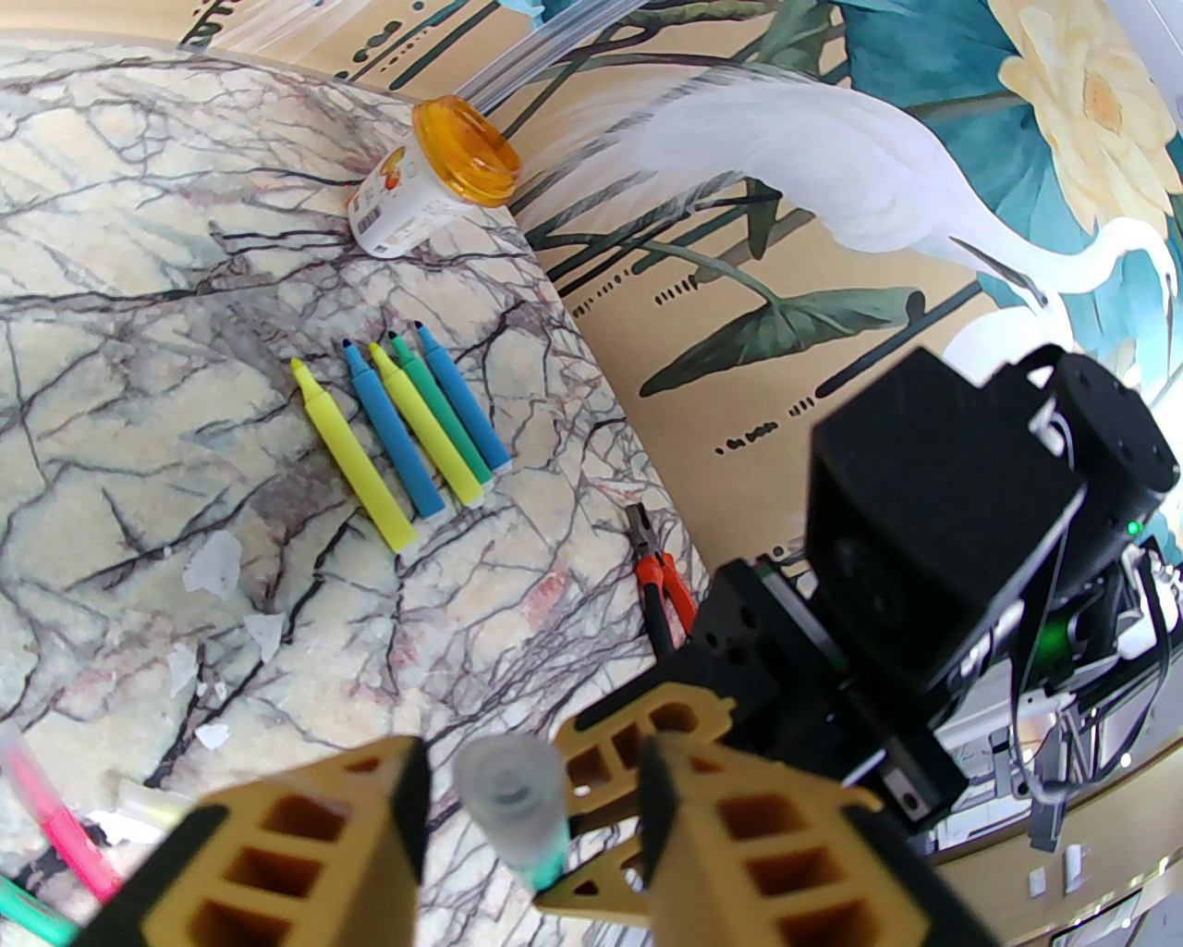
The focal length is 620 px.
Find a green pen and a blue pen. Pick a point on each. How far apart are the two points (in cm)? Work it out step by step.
Green pen: at (420, 376), depth: about 39.0 cm
Blue pen: at (388, 425), depth: about 35.1 cm
Gap across the image: about 3.5 cm
Depth gap = 39.0 - 35.1 = 3.9 cm
Distance = sqrt(gap across the image^2 + depth gap^2) = sqrt(3.5^2 + 3.9^2) = 5.2 cm
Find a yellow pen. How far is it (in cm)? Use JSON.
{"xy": [322, 409], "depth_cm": 31.3}
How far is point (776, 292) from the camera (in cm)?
64.2
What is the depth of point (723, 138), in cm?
61.2
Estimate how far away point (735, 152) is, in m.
0.61
